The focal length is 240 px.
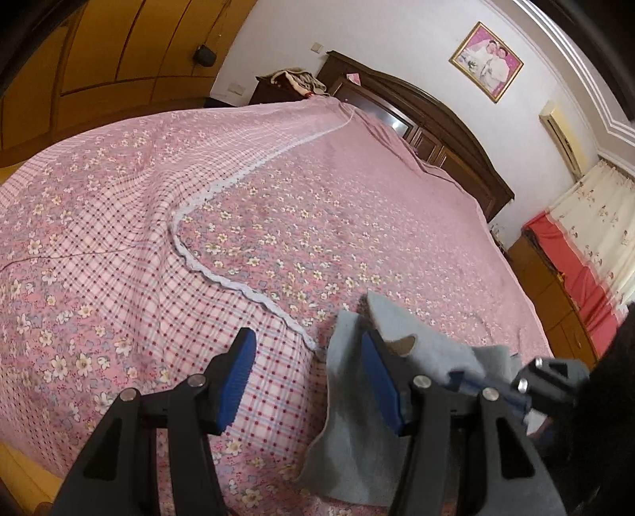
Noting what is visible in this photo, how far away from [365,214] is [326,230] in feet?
0.38

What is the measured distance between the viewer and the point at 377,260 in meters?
0.28

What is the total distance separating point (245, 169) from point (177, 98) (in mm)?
1981

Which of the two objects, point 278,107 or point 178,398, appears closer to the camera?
point 178,398

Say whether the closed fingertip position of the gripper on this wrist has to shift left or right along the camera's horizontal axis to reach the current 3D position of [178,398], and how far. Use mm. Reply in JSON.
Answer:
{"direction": "left", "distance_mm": 41}

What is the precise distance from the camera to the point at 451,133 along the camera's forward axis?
1448 millimetres

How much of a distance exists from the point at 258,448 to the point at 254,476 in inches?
0.73

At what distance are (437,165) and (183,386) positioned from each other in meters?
2.04

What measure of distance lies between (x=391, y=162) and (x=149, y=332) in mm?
974

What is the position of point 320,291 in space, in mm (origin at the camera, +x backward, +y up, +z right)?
(-209, -18, 10)

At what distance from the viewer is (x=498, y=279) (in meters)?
0.59

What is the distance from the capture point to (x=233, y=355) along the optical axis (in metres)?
0.09

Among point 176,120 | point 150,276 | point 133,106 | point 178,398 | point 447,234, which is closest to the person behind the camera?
point 178,398

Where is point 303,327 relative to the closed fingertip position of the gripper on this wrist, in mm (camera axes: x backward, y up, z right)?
(-53, -8, -3)

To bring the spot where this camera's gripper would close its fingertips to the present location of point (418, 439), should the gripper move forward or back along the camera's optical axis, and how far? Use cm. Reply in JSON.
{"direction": "back", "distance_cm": 8.4}

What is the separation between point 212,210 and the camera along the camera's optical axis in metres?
0.22

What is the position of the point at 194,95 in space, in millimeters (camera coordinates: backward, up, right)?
(-1582, 1546, -998)

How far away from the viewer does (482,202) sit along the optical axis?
164.1cm

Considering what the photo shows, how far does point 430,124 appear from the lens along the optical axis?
4.799ft

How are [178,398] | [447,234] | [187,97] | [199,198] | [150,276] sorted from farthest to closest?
[187,97], [447,234], [199,198], [150,276], [178,398]

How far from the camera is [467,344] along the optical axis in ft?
0.87

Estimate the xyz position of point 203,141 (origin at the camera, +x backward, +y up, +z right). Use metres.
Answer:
(-0.299, 0.190, -0.153)

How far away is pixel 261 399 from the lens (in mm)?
137

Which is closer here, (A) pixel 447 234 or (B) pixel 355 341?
(B) pixel 355 341

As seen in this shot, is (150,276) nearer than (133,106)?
Yes

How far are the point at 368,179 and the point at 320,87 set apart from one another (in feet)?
4.59

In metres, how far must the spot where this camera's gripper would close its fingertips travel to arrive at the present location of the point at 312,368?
0.05
